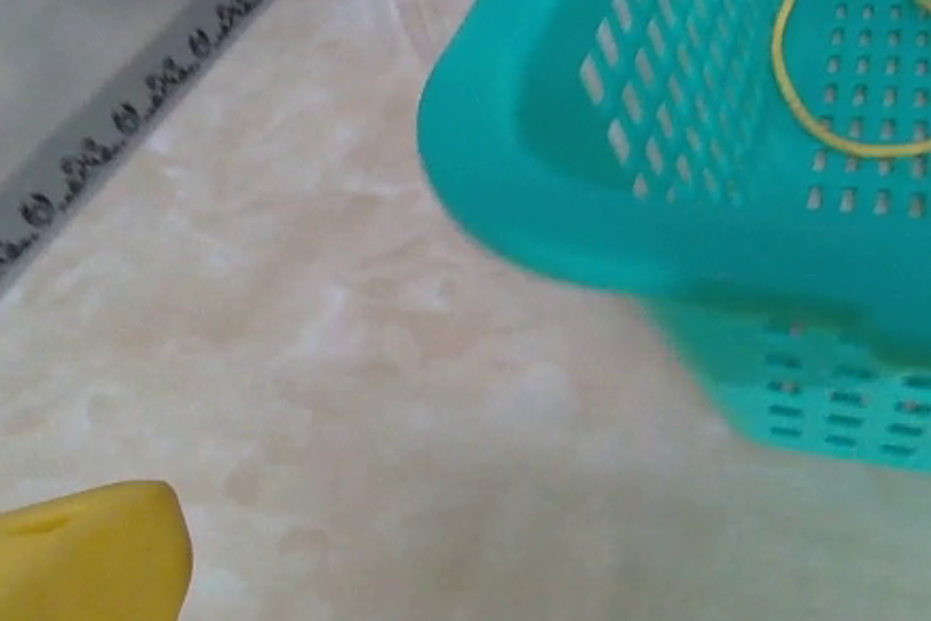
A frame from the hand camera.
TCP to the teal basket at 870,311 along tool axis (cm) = 0.7
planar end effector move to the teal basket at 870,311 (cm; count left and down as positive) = (-2.9, -2.5)
